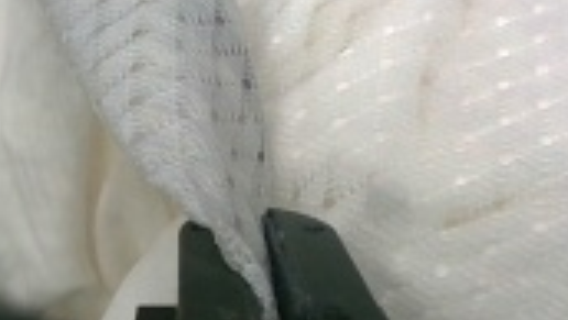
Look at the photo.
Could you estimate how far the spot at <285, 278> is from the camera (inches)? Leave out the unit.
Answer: 3
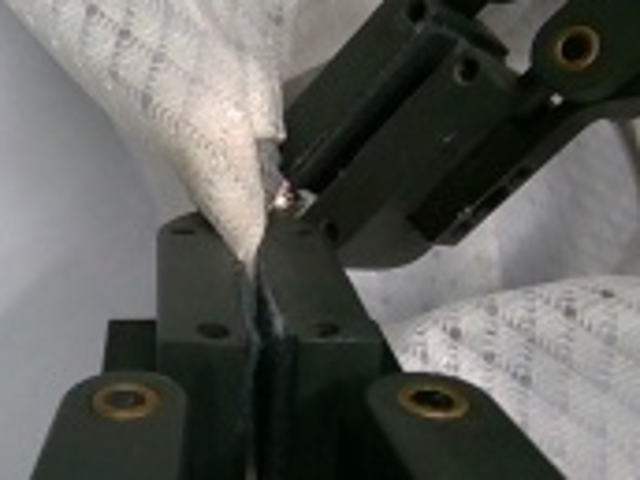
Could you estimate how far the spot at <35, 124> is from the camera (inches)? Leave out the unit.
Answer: 6
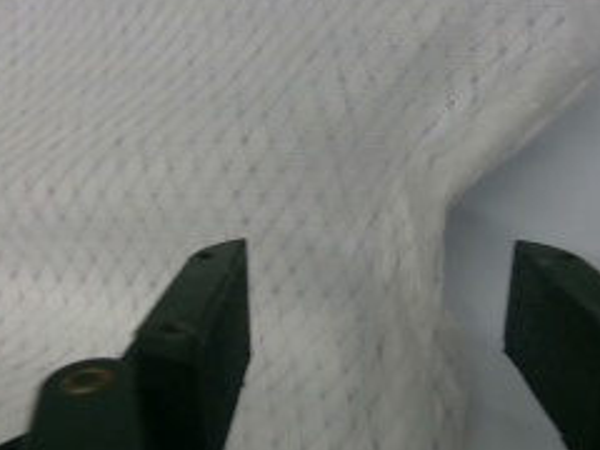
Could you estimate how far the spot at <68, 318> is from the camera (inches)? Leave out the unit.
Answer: 7
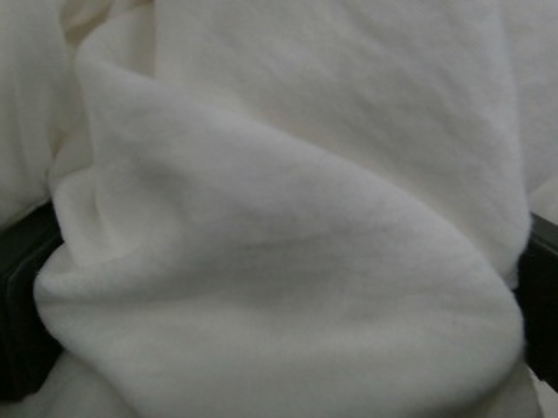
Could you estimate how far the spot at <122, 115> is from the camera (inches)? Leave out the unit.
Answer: 3
